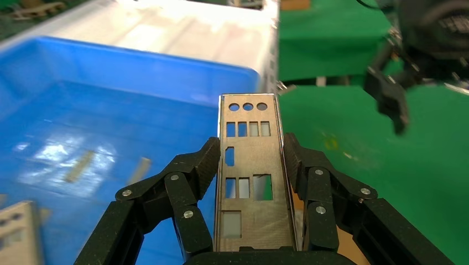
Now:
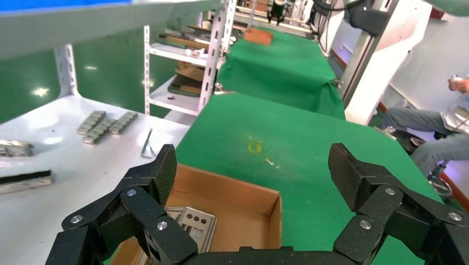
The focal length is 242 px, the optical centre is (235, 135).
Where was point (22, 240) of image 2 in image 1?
hidden
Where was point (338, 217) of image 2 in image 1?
[420, 197]
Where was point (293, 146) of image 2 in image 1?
[364, 133]
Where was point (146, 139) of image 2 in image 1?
hidden
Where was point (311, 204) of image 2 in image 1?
[392, 189]
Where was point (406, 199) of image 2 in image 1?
on the gripper
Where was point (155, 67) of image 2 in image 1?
hidden
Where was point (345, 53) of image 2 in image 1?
out of view
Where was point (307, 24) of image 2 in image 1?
out of view
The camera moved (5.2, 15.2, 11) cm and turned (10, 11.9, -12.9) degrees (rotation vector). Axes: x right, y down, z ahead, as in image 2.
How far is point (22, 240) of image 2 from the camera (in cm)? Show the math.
Match in image 1: hidden, so can't triangulate
Estimated depth ≈ 40.6 cm
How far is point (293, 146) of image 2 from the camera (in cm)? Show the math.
Match in image 1: (364, 133)
Lens distortion: small
With the camera's turn undone = (364, 133) rotated by (-10, -11.9, 12.9) degrees = (300, 196)
Disparity in y = 196 − 146 = 50 px
Pixels from centre = 196 − 135 = 61 px
Depth = (focal length × move down − pixels from centre × move ahead) / disparity = (242 × 15.2 − 61 × 11) / 50 = (3678.4 − 671) / 50 = 3007.4 / 50 = 60.1 cm
